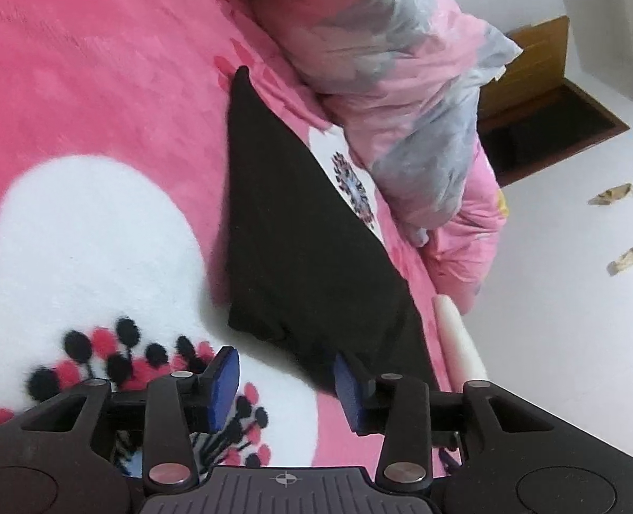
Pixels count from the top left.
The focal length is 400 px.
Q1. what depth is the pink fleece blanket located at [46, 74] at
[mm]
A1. 122

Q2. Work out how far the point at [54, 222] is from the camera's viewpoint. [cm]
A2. 11.2

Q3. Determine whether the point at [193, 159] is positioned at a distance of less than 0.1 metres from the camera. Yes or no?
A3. no

